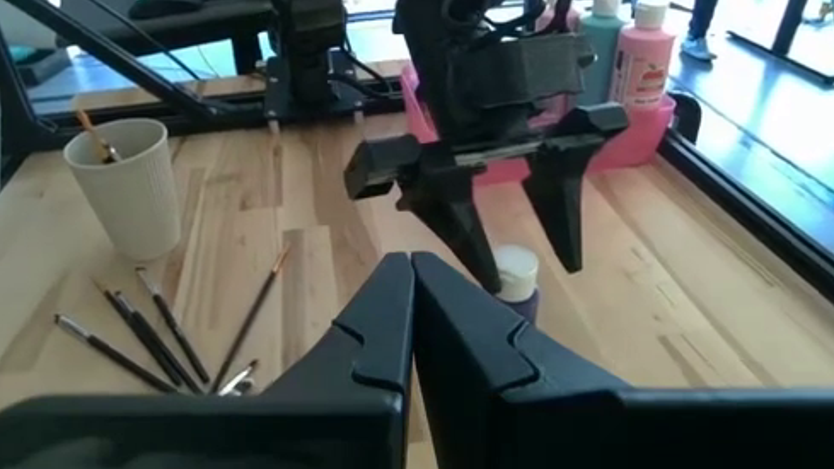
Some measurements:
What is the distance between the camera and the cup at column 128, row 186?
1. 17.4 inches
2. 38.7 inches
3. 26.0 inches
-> 1.
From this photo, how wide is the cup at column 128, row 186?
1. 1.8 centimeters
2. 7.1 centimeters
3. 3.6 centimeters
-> 2.
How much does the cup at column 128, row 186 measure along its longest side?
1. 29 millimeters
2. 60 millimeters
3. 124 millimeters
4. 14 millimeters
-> 3.
